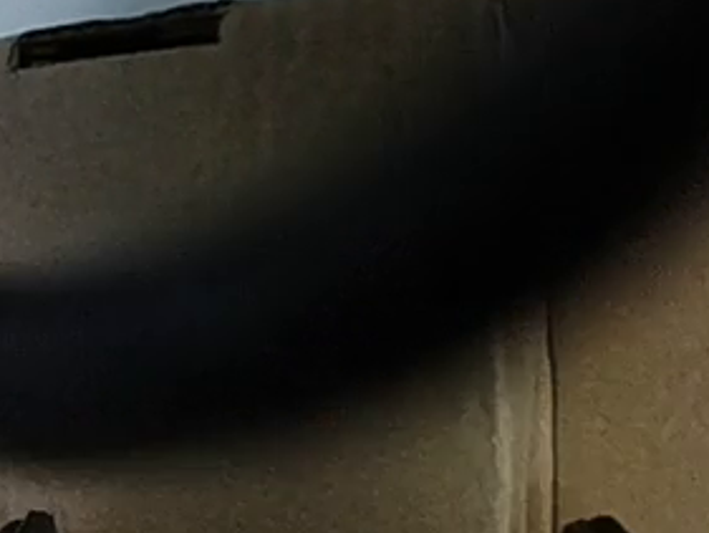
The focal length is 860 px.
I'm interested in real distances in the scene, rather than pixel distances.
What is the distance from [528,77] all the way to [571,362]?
3.1cm

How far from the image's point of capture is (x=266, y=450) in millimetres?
91

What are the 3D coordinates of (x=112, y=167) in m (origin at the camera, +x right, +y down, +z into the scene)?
(-0.028, -0.011, 0.096)

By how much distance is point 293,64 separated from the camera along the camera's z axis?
0.09 m

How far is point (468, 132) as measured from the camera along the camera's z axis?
8.4 cm

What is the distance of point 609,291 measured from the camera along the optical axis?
3.58 inches

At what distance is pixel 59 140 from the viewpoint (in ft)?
0.32

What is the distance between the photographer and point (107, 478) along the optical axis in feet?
0.32

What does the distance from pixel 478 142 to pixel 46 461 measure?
0.06 meters

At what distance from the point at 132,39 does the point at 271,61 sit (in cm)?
1.8

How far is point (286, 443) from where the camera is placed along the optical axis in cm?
9.0

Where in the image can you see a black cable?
(39, 347)

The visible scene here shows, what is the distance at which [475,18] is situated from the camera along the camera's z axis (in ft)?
0.28

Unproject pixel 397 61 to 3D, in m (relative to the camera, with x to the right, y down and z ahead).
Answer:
(0.004, -0.021, 0.086)

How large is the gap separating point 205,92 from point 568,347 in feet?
0.16
